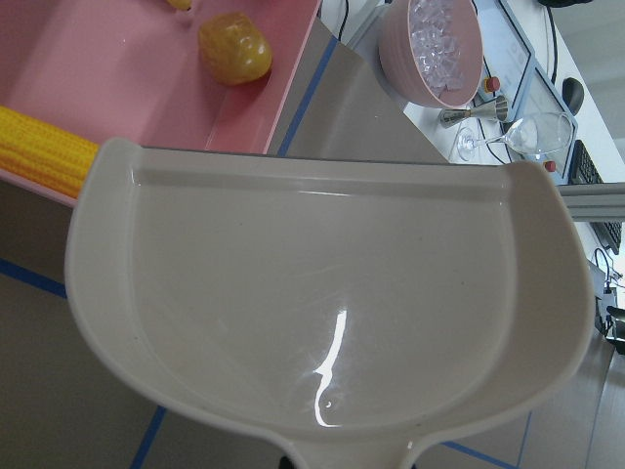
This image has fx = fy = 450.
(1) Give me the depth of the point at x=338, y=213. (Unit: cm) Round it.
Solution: 25 centimeters.
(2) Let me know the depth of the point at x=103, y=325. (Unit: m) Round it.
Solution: 0.19 meters.
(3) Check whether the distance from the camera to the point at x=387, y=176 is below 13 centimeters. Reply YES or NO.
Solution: NO.
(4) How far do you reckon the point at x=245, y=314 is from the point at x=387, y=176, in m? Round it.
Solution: 0.11 meters.
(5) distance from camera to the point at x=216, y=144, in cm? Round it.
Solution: 45 centimeters.
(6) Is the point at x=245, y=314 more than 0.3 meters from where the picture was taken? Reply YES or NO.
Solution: NO.
